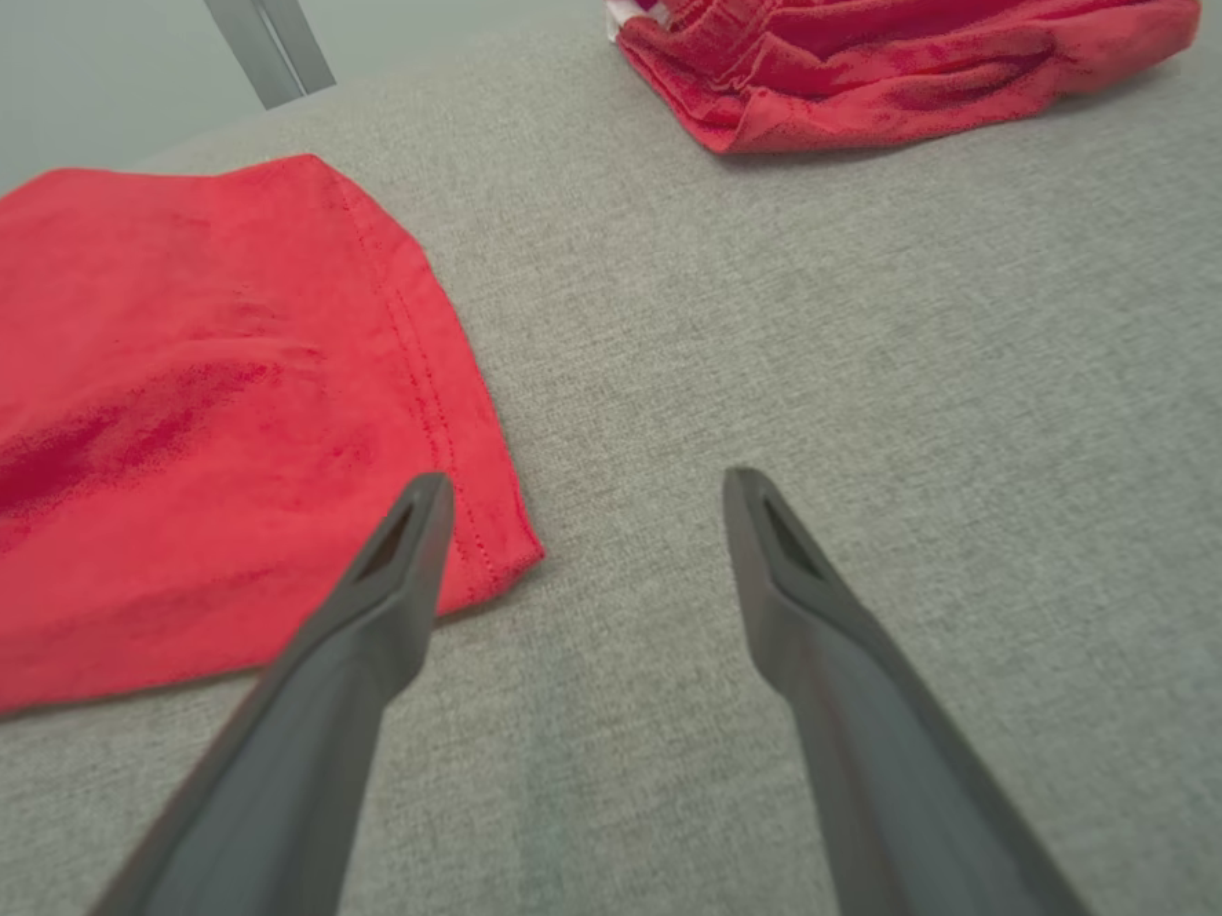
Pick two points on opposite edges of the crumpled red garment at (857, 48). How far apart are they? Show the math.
Actual size ≈ 18.4 cm
Edge pixels: (620, 48), (1185, 48)
Size in pixels = 1185 - 620 = 565 px
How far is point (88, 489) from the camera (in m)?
0.16
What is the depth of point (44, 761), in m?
0.14
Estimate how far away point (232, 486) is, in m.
0.16
